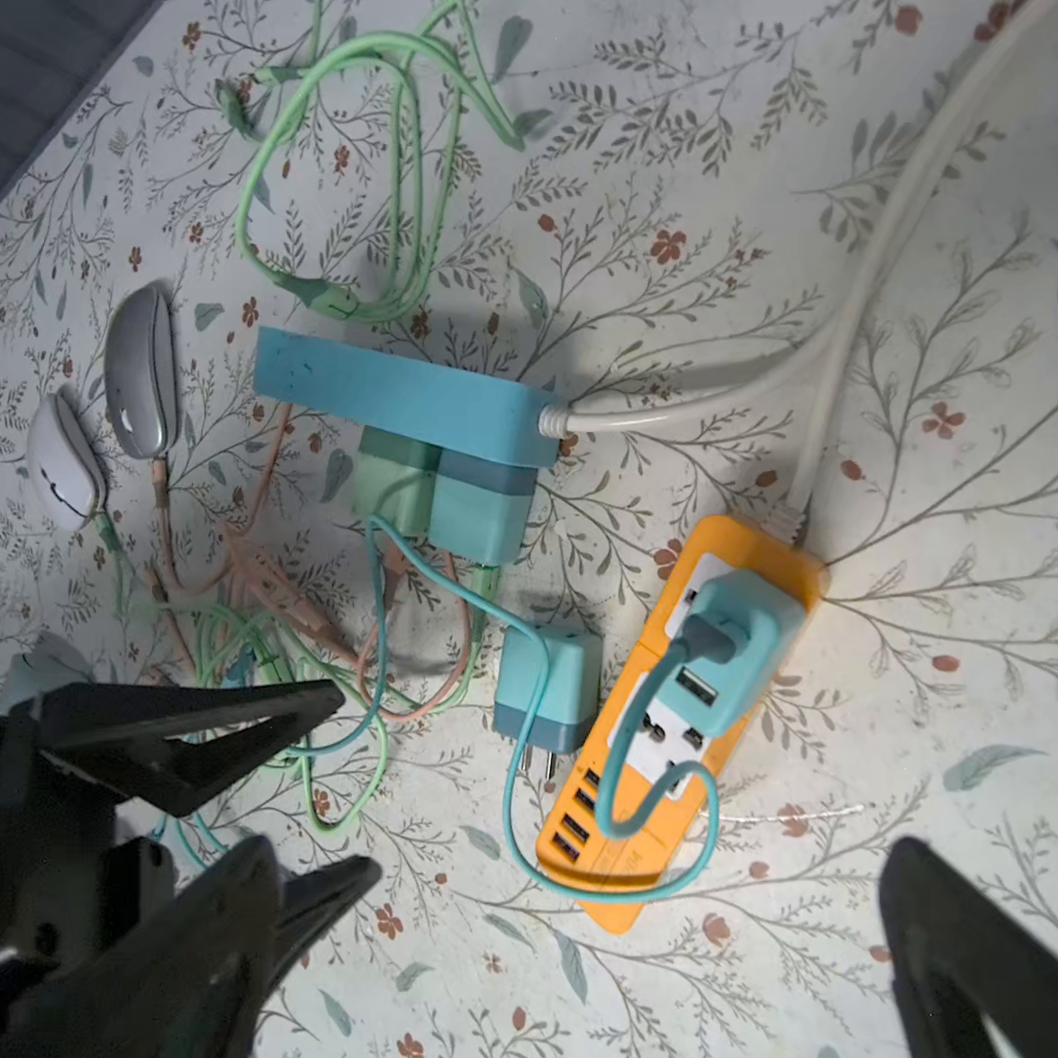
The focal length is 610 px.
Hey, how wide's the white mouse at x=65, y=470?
0.048 m
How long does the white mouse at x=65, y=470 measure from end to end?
0.101 m
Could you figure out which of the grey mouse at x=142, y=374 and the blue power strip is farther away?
the grey mouse
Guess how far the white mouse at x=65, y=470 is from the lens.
0.447 m
